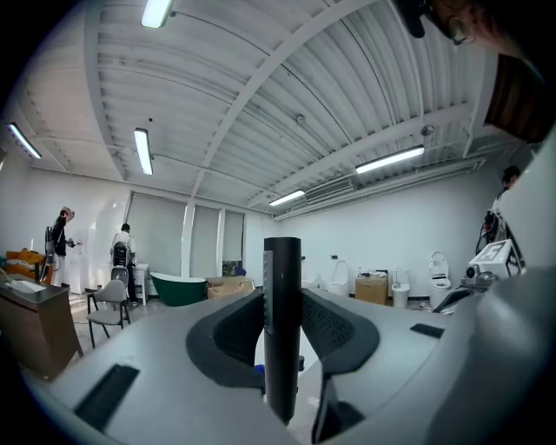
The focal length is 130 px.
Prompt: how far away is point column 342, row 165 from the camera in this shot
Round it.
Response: approximately 2.5 m

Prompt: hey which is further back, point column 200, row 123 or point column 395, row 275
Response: point column 395, row 275

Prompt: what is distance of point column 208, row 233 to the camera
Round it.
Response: approximately 3.7 m

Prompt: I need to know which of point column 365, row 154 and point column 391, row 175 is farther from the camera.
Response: point column 391, row 175

